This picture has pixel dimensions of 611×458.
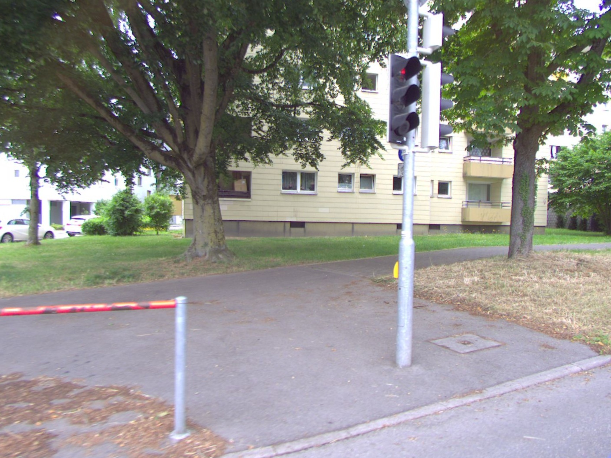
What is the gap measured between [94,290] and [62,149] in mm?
5818

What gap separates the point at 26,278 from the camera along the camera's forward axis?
905cm

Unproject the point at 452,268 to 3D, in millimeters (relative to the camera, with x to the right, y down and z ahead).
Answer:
(3412, 877, 10220)

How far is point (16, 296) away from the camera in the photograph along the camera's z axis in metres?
7.33

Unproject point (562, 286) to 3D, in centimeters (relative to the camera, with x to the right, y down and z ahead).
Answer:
(453, 97, 784)

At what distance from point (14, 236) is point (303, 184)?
52.4 ft

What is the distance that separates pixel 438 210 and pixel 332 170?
25.5 feet

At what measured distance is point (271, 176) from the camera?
21.8 m

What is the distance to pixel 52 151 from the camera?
448 inches

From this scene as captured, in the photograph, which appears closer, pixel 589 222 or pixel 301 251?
pixel 301 251

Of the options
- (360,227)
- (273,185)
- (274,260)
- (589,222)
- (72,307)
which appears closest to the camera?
(72,307)

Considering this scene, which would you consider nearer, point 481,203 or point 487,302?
point 487,302

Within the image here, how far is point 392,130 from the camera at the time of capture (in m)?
4.37

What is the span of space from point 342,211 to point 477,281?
14.7 m

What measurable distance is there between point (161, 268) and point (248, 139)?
20.0 feet

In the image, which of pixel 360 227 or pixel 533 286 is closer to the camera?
pixel 533 286

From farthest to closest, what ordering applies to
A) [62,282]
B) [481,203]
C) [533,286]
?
[481,203]
[62,282]
[533,286]

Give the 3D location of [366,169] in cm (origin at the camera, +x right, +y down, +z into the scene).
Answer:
(323, -310, 2333)

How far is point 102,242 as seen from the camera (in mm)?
18278

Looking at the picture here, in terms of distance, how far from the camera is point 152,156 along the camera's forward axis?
10.6 m

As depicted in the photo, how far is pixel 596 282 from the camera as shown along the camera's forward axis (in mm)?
8096

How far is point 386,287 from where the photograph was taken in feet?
28.2

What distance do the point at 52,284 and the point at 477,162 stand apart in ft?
78.7
